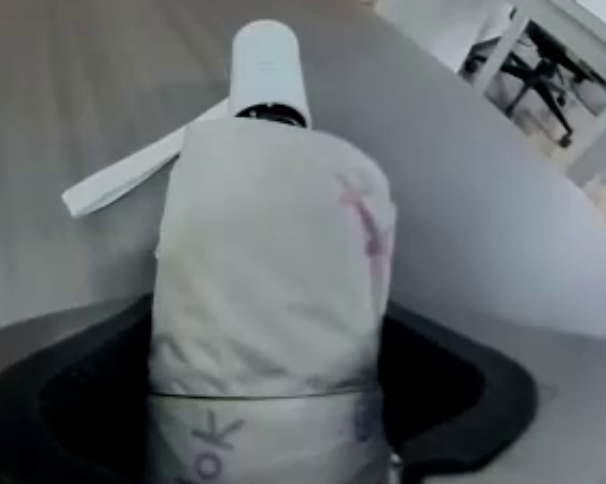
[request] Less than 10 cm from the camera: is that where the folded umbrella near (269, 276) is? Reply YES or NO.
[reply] YES.
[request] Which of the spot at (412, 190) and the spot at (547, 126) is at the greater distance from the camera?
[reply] The spot at (547, 126).
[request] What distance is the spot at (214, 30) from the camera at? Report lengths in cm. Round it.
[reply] 18 cm.
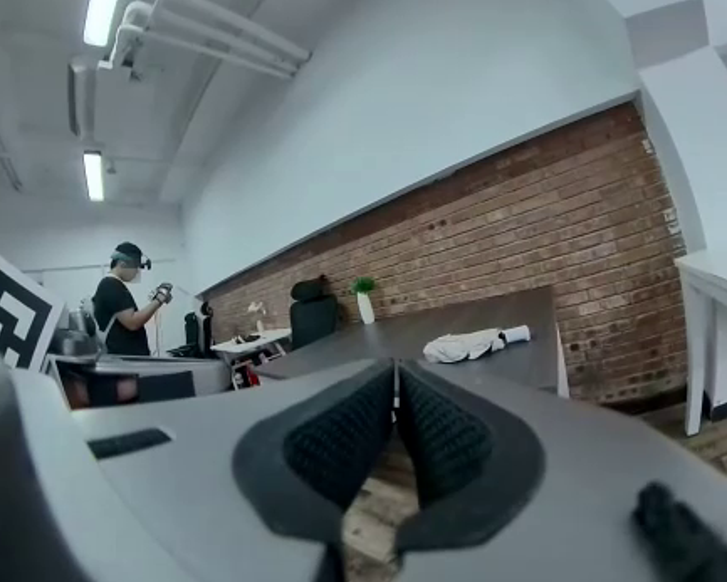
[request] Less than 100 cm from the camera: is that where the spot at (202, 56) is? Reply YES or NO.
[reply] NO.
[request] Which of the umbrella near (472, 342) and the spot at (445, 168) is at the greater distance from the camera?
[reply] The spot at (445, 168).
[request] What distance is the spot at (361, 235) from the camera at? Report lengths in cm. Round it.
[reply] 166 cm.
